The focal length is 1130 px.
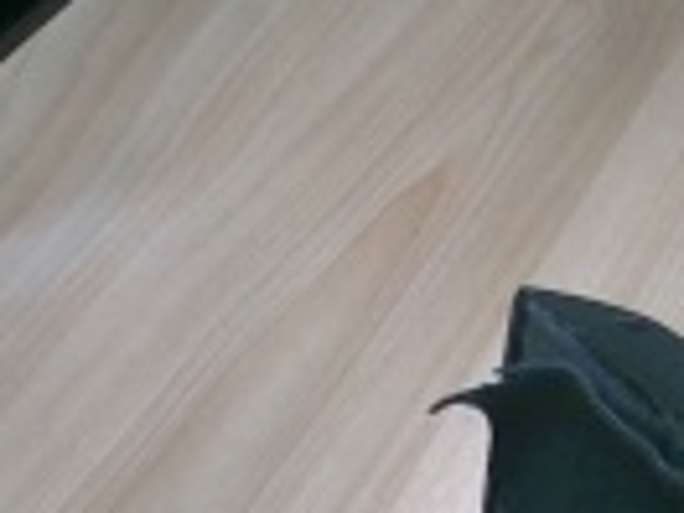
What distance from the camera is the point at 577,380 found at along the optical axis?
0.10 m

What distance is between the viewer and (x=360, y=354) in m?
0.31

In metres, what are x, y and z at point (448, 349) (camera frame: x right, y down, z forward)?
(0.027, 0.026, 0.317)

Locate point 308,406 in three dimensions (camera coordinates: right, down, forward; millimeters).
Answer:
(-9, 39, 294)

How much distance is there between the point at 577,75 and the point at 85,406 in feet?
0.68

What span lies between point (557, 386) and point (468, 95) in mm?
285

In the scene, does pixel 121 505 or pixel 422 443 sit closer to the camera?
pixel 121 505

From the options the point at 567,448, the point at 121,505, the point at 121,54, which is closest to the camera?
the point at 567,448

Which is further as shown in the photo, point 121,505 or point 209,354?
point 209,354

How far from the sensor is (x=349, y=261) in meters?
0.33

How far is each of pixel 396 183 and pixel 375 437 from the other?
0.09 meters

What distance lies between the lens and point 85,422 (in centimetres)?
27.3

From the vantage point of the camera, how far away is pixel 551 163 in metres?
0.37

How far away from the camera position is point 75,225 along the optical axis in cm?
30.8

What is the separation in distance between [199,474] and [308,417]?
3.4 cm

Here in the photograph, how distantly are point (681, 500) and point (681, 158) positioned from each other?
31.6cm

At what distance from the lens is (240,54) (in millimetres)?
364

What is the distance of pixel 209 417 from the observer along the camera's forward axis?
284mm

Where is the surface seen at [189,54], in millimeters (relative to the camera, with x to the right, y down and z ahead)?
(-49, -63, 359)

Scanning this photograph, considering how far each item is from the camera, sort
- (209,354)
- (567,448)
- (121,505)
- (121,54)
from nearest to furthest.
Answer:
1. (567,448)
2. (121,505)
3. (209,354)
4. (121,54)

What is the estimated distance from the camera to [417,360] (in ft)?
1.02

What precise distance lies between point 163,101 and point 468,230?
9.8 centimetres
